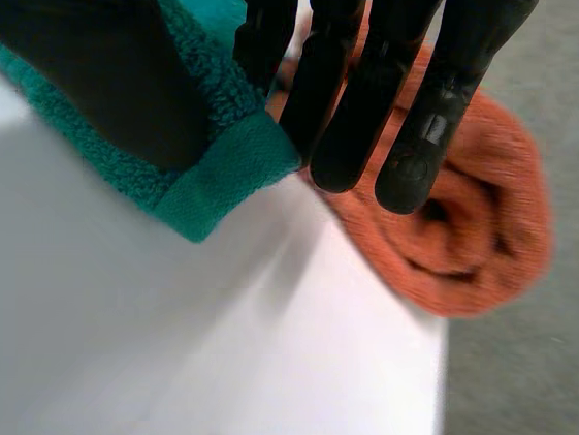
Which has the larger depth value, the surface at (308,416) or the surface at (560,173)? surface at (560,173)
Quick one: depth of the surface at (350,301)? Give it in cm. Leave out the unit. 19.8
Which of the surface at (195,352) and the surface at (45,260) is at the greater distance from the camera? surface at (195,352)
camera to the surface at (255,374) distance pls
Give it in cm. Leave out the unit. 14.7
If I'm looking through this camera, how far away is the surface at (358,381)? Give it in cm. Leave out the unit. 18.2
